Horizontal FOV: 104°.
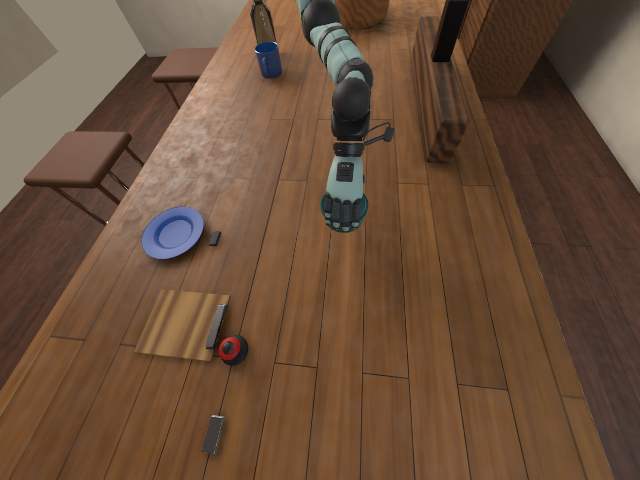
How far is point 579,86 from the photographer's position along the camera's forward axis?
93.47 inches

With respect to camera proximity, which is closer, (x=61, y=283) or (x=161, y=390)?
(x=161, y=390)

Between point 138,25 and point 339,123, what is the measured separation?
14.547 ft

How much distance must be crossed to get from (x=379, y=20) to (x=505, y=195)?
50.76 inches

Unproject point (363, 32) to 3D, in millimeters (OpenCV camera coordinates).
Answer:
(241, -1147, 1388)

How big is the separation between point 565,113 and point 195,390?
343.8 centimetres

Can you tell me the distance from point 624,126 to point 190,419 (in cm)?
326.3

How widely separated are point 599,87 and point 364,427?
10.945ft

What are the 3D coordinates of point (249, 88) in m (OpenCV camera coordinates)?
(-0.333, -0.715, 1.185)

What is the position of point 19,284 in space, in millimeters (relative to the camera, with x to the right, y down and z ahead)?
(-2191, 324, 1829)

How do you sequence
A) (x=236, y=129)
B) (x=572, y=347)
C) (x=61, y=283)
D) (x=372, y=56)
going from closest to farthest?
(x=236, y=129), (x=372, y=56), (x=572, y=347), (x=61, y=283)

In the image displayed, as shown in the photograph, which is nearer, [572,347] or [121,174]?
[572,347]

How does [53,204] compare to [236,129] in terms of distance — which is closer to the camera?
[236,129]

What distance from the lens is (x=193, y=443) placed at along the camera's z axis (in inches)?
20.31

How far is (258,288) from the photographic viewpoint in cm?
67.6

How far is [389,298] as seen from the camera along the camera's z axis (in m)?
0.636

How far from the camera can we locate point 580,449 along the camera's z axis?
0.468 meters

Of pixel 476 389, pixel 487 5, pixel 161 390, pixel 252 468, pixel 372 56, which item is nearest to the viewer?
pixel 252 468

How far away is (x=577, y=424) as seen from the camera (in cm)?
48.6

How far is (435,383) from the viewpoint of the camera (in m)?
0.537

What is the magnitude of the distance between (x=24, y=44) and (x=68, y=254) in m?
3.882

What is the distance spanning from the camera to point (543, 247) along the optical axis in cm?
167.2

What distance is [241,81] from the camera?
48.11 inches
